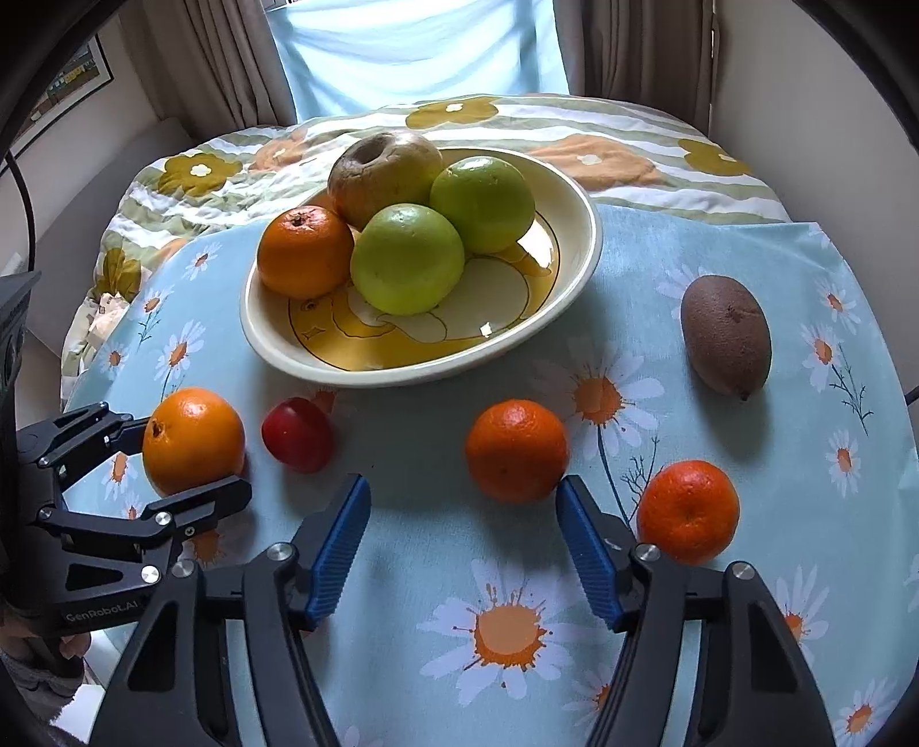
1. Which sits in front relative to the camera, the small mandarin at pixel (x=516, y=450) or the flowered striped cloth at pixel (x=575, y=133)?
The small mandarin, I think.
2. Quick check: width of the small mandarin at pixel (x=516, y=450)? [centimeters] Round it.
Approximately 3 centimeters.
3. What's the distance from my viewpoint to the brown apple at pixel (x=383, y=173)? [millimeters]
Roughly 155 millimeters.
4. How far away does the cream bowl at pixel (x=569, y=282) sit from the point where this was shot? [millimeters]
Maybe 136 millimeters.
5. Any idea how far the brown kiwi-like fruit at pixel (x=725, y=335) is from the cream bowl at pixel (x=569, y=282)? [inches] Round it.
About 3 inches apart.
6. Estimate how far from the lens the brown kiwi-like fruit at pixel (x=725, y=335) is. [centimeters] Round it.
Maybe 11 centimeters.
